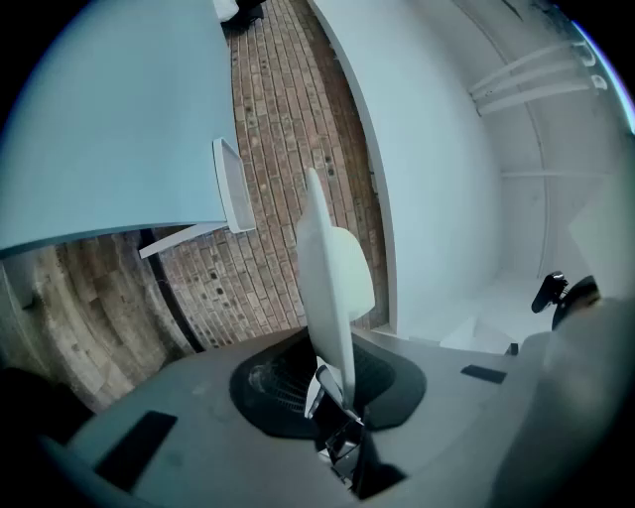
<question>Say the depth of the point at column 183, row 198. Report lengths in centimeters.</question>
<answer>About 21.4 cm</answer>
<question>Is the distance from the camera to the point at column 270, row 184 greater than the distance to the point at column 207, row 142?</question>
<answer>Yep</answer>
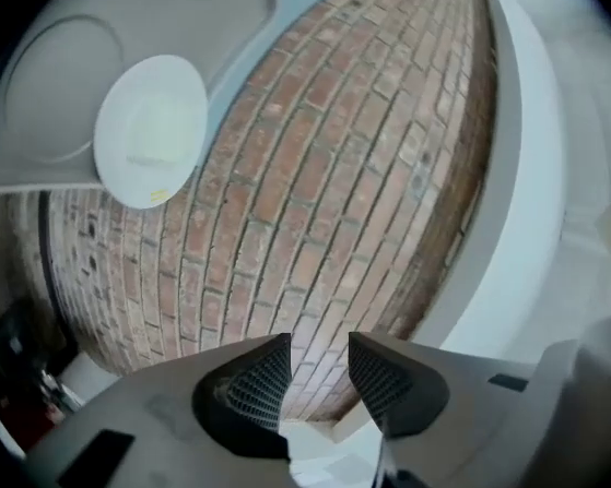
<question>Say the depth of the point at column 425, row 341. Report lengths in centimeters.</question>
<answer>About 36.9 cm</answer>
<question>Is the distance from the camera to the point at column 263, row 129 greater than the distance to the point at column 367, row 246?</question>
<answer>Nope</answer>
